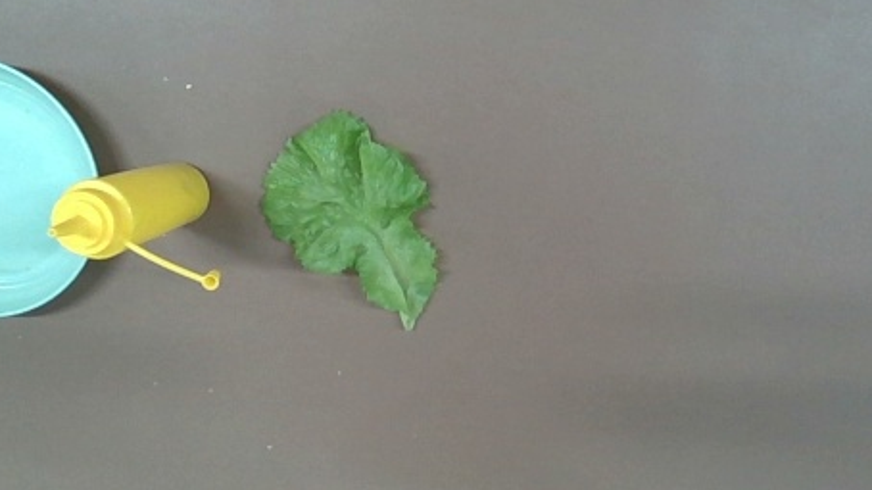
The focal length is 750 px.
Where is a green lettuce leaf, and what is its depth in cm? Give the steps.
Position in the image: (342, 193)
Edge pixels: (277, 159), (436, 255)
Size in the image = √((436 - 277)² + (255 - 159)²) = 186 px
Physical size ≈ 14.0 cm
Depth = focal length × physical size / size in the image = 750 × 14.0 / 186 = 56.5 cm
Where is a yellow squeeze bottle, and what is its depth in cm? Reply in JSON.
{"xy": [108, 216], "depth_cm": 42.7}
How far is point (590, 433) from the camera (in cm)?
59.4
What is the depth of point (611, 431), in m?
0.593
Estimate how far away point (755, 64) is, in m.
0.533
